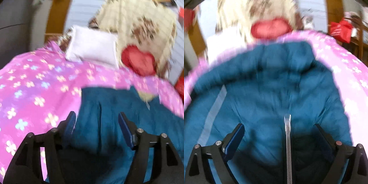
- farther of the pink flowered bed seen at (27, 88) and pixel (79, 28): pixel (79, 28)
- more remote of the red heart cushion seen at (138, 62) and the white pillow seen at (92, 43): the red heart cushion
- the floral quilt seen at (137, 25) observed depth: 61.0 cm
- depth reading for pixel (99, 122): 19.6 cm
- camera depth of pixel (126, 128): 7.7 cm
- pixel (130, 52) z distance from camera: 78.6 cm
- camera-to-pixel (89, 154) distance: 14.2 cm
